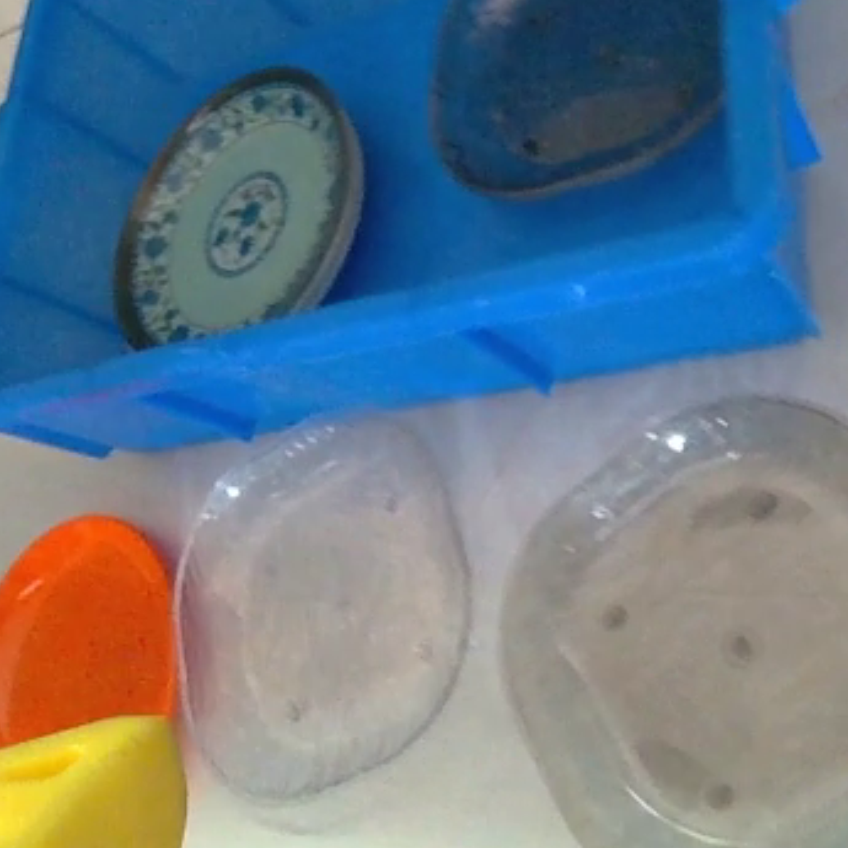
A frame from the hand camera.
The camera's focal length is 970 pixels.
Q1. Which side of centre would the orange plate at pixel (67, 632) appear on in a copy of this photo wrongly mirrored left-to-right once, left or right?
[A] right
[B] left
A1. A

Q2. In a list sorted by increasing x-coordinate, would an object exactly at the image centre come after or before the smoky plate at pixel (748, 645)?
[A] before
[B] after
A2. A

